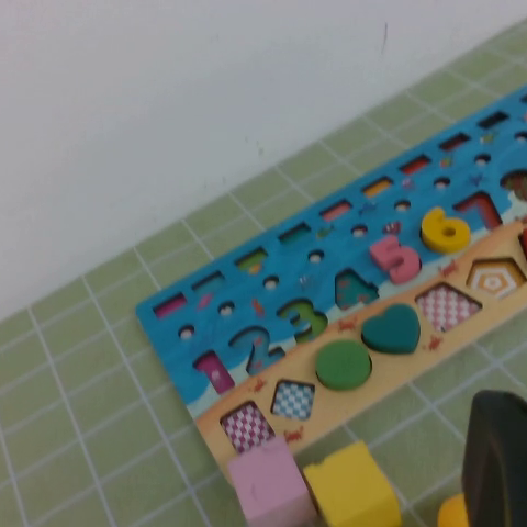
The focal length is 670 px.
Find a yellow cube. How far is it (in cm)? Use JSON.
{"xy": [354, 494], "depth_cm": 34.1}
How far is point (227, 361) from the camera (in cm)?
46.7
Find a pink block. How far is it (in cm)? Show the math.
Pixel: (268, 482)
Edge pixels: (240, 504), (301, 474)
Apparent size = √((301 - 240)² + (504 - 474)²) = 68 px
True size ≈ 3.6 cm
Distance from the camera = focal length · true size / apparent size = 670 · 3.6 / 68 = 35.5 cm
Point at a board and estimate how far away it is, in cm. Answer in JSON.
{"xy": [368, 275], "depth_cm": 49.4}
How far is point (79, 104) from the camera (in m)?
0.504
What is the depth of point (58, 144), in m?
0.513
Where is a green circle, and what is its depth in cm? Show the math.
Pixel: (344, 365)
Edge pixels: (316, 365), (370, 365)
Apparent size = 370 - 316 = 54 px
True size ≈ 3.5 cm
Distance from the camera = focal length · true size / apparent size = 670 · 3.5 / 54 = 43.4 cm
